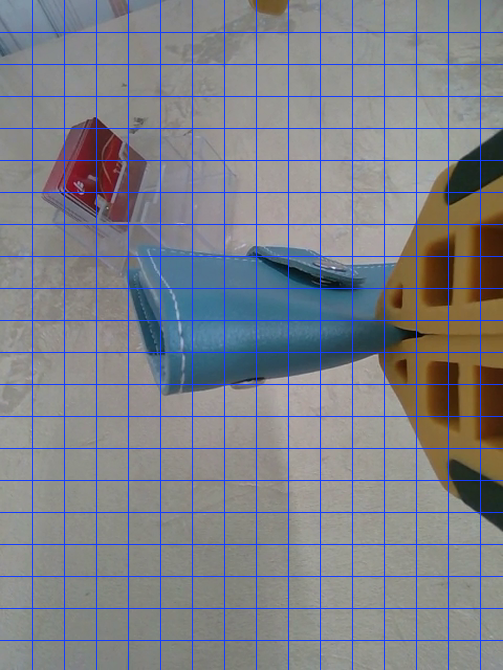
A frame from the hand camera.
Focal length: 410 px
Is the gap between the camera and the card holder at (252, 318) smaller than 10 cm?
yes

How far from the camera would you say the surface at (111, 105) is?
around 49.8 cm

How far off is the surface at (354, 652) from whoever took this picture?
around 18.8 cm

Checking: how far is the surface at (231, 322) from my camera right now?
around 7.2 cm

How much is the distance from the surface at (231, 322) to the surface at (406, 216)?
around 28.2 cm

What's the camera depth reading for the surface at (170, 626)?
around 21.0 cm

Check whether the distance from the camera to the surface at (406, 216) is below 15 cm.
no

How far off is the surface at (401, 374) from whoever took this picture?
around 8.1 cm

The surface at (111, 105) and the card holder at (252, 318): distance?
around 53.8 cm

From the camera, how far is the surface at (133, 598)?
around 22.0 cm

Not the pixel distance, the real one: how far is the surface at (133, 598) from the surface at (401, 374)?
around 21.5 cm

